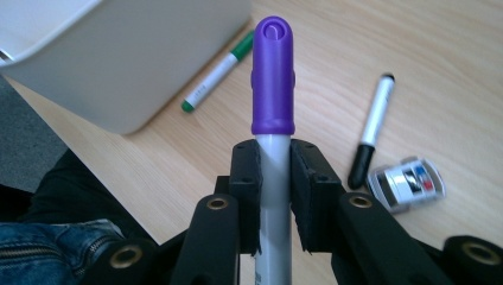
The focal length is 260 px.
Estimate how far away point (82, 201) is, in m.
0.365
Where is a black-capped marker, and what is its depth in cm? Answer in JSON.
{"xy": [373, 132], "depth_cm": 26.0}
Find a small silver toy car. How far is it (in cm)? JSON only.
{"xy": [407, 183], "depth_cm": 21.3}
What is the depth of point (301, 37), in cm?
32.4
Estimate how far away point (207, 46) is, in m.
0.296
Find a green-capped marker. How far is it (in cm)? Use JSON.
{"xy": [216, 71], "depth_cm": 30.7}
